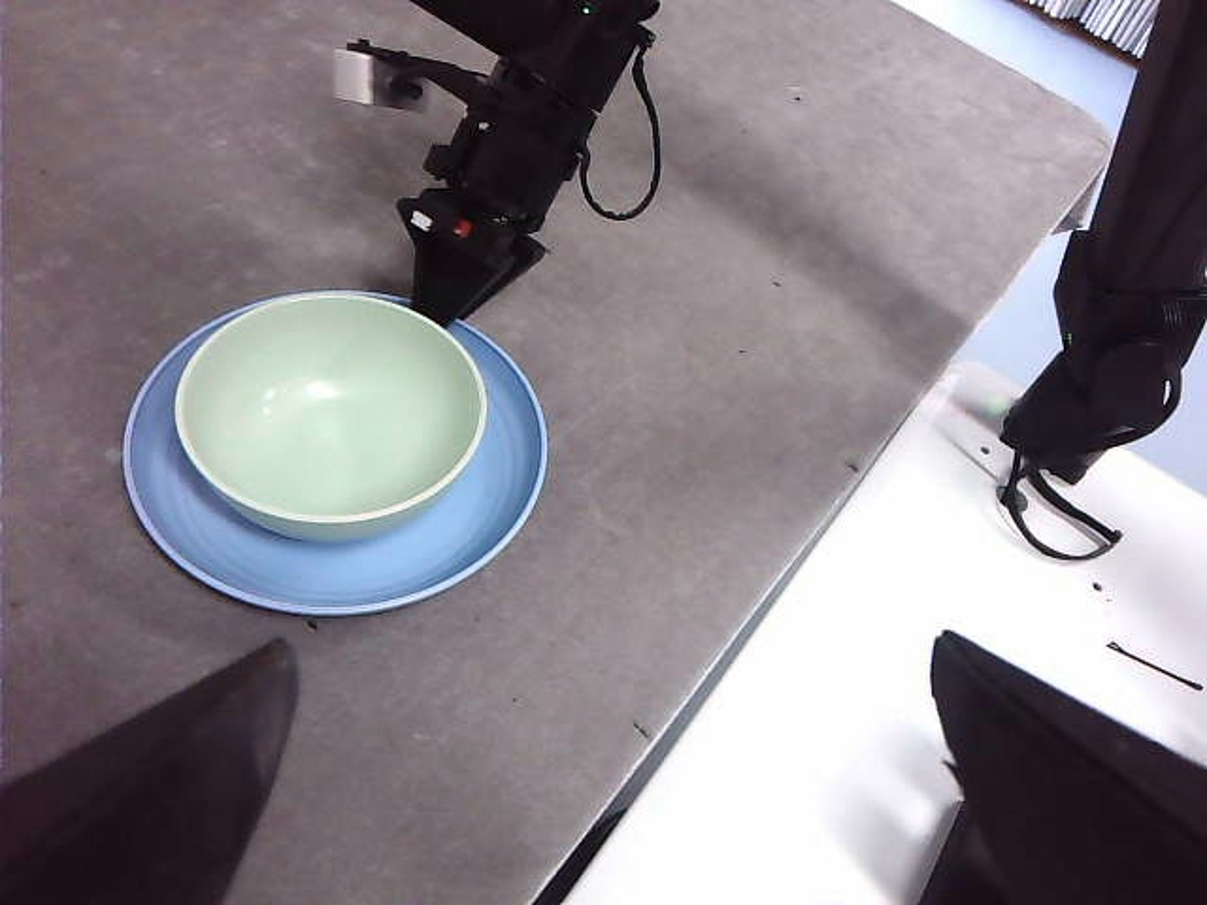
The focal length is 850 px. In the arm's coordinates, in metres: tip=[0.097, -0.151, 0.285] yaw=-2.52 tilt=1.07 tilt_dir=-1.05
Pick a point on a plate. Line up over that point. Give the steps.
Plate: at (474, 530)
Going straight down, the gripper lands: below the picture
Error right in the picture ≈ -0.031 m
Error up in the picture ≈ 0.193 m
Picture right, in the arm's axes = (cos(yaw), sin(yaw)) = (cos(-2.52), sin(-2.52)) = (-0.813, -0.582)
Picture up, in the arm's axes = (-sin(yaw), cos(yaw)) = (0.582, -0.813)
Move = error right × picture right + error up × picture up = -0.031 × (-0.813, -0.582) + 0.193 × (0.582, -0.813) = (0.138, -0.139) m
Target = tip + move = (0.097, -0.151) + (0.138, -0.139) = (0.235, -0.290) m
Length of the move = √(0.138² + (-0.139)²) = 0.196 m
Lined up already (within 0.02 m)? 0.196 ≥ 0.02, so no
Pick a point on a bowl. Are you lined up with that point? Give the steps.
Bowl: at (330, 404)
Going straight down, the gripper lands: below the picture
Error right in the picture ≈ -0.116 m
Error up in the picture ≈ 0.264 m
Picture right, in the arm's axes = (cos(yaw), sin(yaw)) = (cos(-2.52), sin(-2.52)) = (-0.813, -0.582)
Picture up, in the arm's axes = (-sin(yaw), cos(yaw)) = (0.582, -0.813)
Move = error right × picture right + error up × picture up = -0.116 × (-0.813, -0.582) + 0.264 × (0.582, -0.813) = (0.248, -0.147) m
Target = tip + move = (0.097, -0.151) + (0.248, -0.147) = (0.345, -0.298) m
Length of the move = √(0.248² + (-0.147)²) = 0.288 m
Lined up (within 0.02 m)? 0.288 ≥ 0.02, so no
